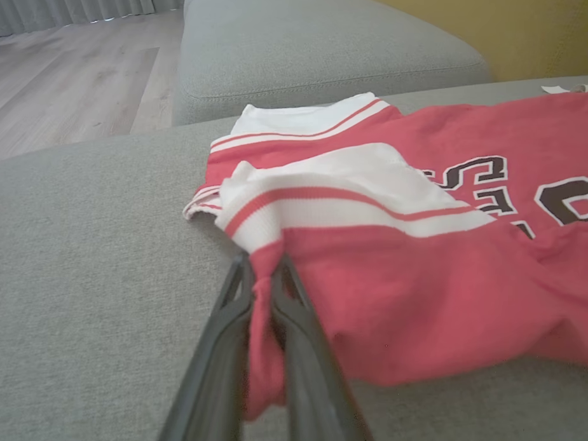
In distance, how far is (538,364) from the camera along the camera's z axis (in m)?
0.14

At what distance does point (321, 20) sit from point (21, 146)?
115.1 cm

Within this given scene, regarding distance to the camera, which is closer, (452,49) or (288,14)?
(452,49)

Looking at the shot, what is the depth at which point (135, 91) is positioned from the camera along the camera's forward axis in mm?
1393

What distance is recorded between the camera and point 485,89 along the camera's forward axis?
1.166 ft

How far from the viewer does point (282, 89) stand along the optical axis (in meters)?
0.49

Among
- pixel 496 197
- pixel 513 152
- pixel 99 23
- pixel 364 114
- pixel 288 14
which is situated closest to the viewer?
pixel 496 197

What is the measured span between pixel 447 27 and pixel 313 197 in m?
0.79

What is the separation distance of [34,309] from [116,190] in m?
0.11

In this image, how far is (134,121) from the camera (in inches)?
45.84

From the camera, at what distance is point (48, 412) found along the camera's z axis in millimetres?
118

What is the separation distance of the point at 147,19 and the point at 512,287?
11.166 ft

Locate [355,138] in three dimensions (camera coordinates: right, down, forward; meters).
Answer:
(0.047, -0.064, 0.251)

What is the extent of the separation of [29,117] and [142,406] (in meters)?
1.66

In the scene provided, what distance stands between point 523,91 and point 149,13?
351.0 centimetres

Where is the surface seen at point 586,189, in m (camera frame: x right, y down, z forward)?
(0.174, -0.018, 0.196)

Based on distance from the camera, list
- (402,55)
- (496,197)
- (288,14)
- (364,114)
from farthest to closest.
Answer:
1. (288,14)
2. (402,55)
3. (364,114)
4. (496,197)

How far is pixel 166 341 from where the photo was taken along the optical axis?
0.460 feet

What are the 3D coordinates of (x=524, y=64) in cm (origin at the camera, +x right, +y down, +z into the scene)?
(38.8, -26.4, 55.8)

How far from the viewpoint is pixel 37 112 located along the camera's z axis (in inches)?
50.10

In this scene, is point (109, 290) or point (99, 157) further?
point (99, 157)

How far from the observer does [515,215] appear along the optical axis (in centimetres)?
18.7

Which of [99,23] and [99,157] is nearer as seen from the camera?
[99,157]
